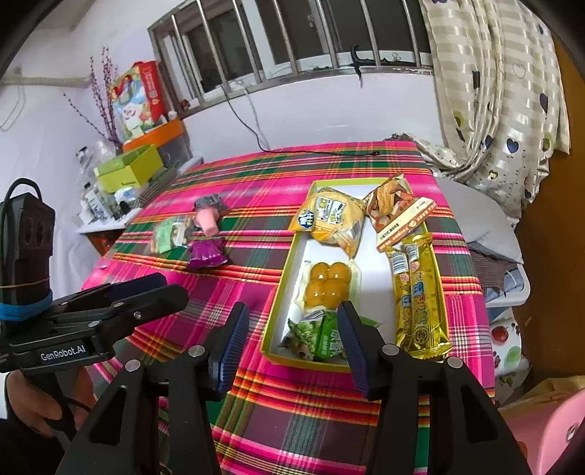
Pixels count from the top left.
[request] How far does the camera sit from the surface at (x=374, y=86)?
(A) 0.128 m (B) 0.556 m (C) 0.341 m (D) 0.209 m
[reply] B
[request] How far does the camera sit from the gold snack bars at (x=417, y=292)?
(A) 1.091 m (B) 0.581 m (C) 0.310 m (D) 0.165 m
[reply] D
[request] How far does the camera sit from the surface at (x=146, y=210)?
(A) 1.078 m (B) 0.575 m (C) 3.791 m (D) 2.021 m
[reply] B
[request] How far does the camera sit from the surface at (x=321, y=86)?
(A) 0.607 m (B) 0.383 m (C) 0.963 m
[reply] A
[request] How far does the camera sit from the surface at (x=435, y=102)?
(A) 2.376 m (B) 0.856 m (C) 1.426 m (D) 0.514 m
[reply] D
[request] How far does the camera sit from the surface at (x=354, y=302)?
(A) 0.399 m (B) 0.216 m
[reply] B
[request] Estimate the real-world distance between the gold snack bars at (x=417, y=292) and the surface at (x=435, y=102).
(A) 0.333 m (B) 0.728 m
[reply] B
